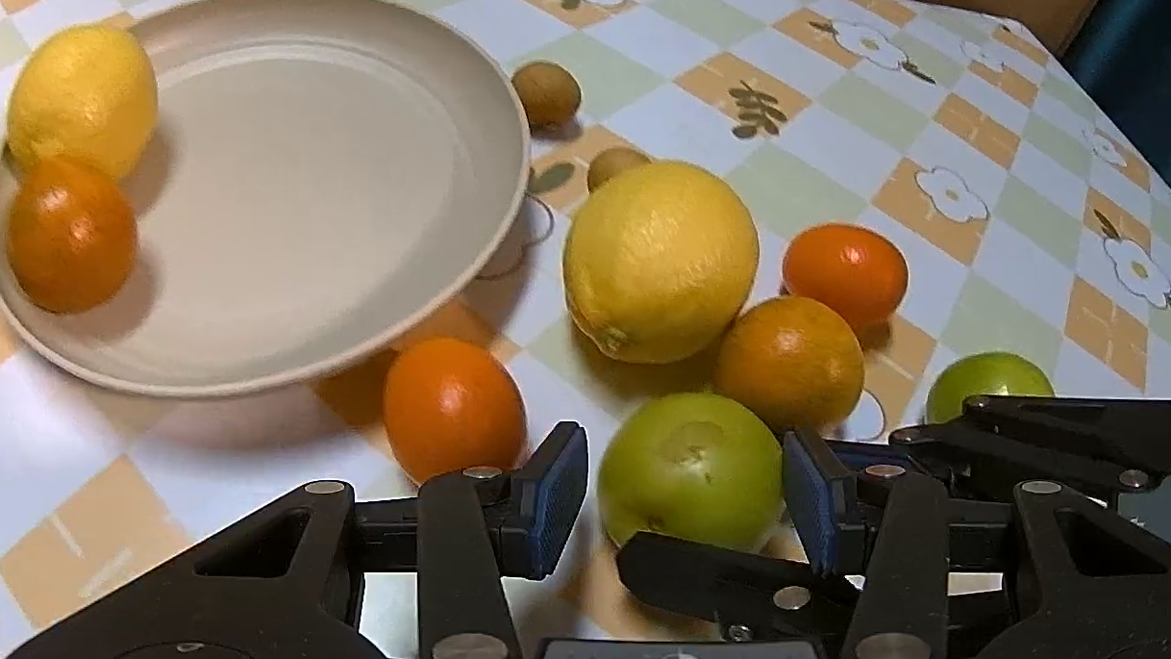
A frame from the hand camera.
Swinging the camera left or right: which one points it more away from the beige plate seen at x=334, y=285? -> right
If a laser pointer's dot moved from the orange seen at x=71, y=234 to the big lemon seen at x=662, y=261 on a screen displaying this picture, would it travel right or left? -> right
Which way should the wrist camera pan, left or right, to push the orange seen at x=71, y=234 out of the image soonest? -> right
